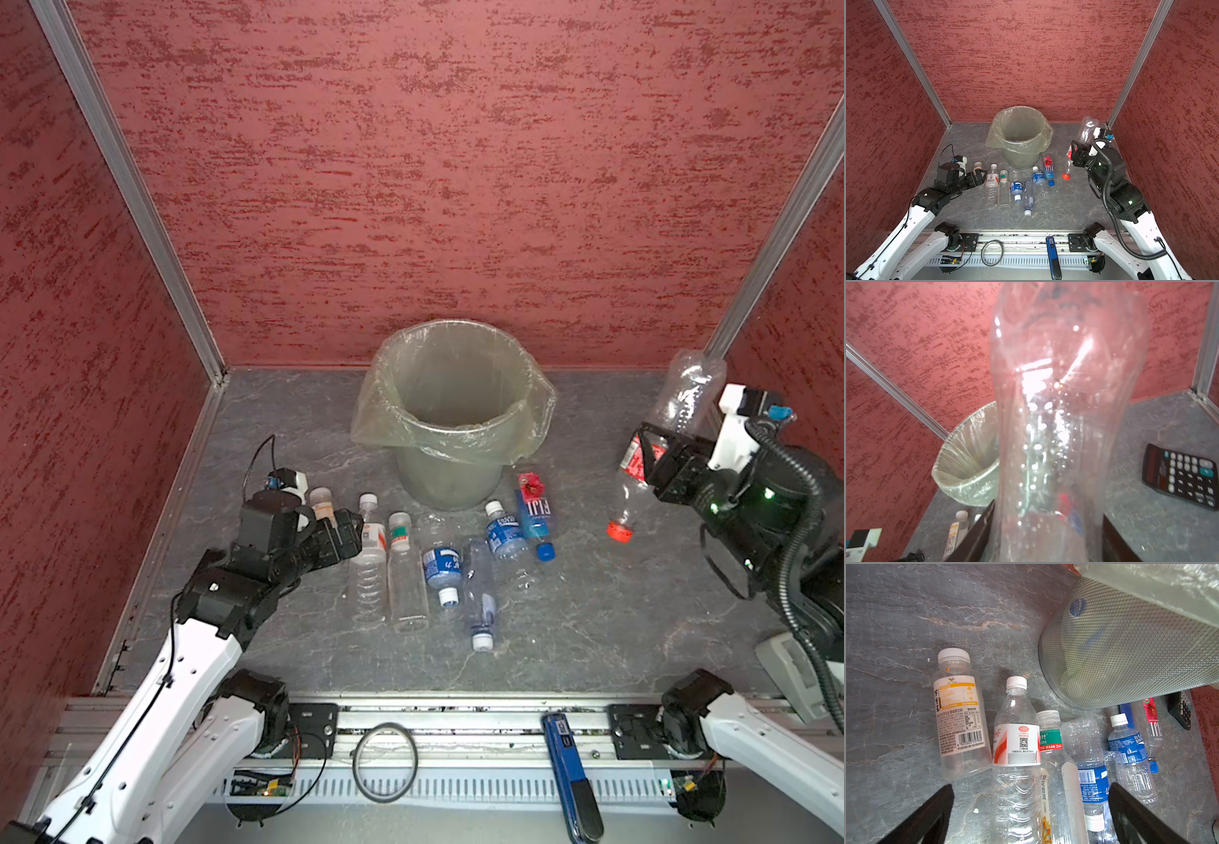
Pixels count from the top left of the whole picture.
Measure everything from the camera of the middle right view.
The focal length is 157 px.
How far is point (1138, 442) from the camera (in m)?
0.511
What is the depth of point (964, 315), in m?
0.499
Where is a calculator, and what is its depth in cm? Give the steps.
Location: (1181, 476)
Endpoints: (1177, 497), (1189, 454)
Size in the image = √((1189 − 1177)² + (497 − 454)²) = 45 px
Real size ≈ 11.5 cm
Depth = focal length × real size / size in the image = 157 × 11.5 / 45 = 40.1 cm
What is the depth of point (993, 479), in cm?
29.6
